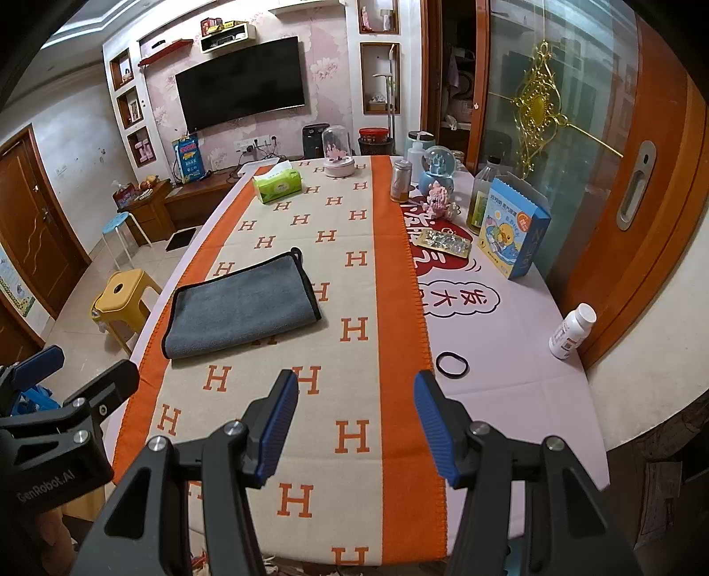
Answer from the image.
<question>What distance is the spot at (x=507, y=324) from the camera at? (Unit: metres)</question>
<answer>That's 0.430 m.</answer>
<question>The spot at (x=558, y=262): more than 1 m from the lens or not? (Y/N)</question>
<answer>N.</answer>
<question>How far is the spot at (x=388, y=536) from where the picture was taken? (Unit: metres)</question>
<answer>I'd estimate 0.235 m.</answer>
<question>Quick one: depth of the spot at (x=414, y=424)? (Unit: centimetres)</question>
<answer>Around 33.3 cm.</answer>
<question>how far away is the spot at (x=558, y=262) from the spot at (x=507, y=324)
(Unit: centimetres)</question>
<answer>That's roughly 25.3 cm.</answer>
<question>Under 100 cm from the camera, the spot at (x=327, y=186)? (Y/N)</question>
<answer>Y.</answer>
